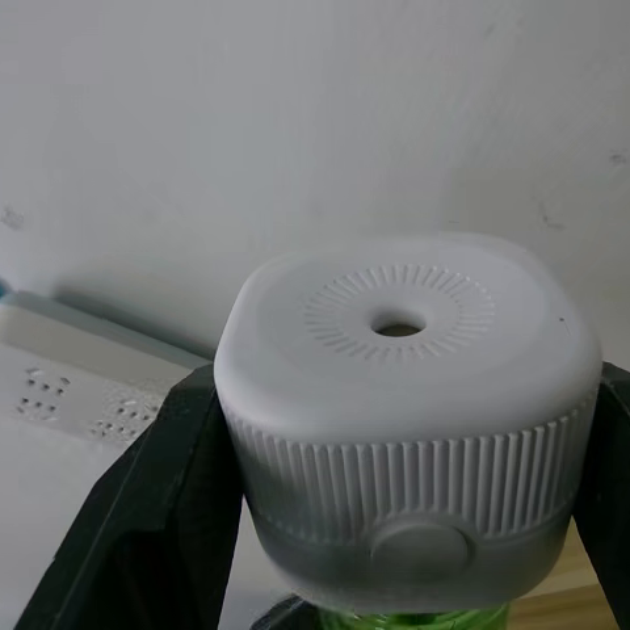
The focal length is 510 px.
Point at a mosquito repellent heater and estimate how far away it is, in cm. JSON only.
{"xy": [408, 381], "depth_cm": 6.6}
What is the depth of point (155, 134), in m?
0.186
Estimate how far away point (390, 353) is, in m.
0.072
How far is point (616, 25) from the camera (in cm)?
14.6
